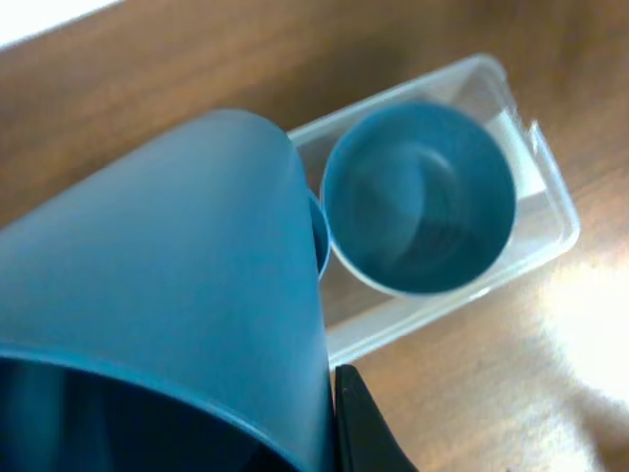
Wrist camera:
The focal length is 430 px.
(1) How far into the scene is the surface at (540, 323), counting from the camera?
A. 442 mm
B. 221 mm
Solution: A
(2) How far into the scene is the surface at (349, 214), counting from the camera?
A. 418 mm
B. 233 mm
Solution: A
(3) In terms of distance from the camera, does the surface at (421, 365) exceed the surface at (488, 133)?
A. Yes
B. No
Solution: A
(4) What depth does the camera see the surface at (464, 324) at?
A. 213 mm
B. 632 mm
C. 306 mm
D. 440 mm
Solution: D
(5) I'm checking: the surface at (562, 409) further than 700 mm from the camera?
A. No
B. Yes
Solution: A
